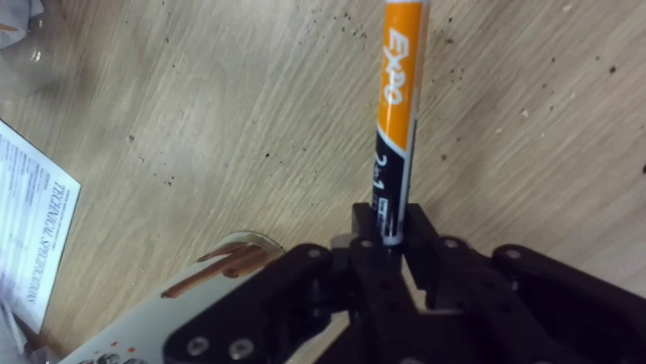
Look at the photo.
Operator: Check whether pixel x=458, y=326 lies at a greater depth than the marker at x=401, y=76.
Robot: nope
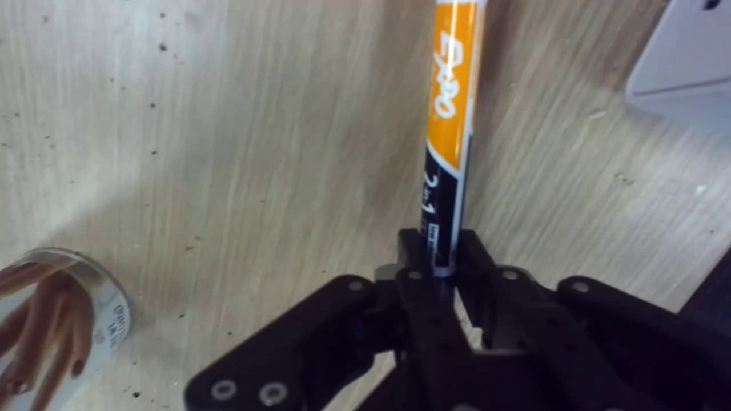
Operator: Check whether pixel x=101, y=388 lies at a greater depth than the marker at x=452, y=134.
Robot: yep
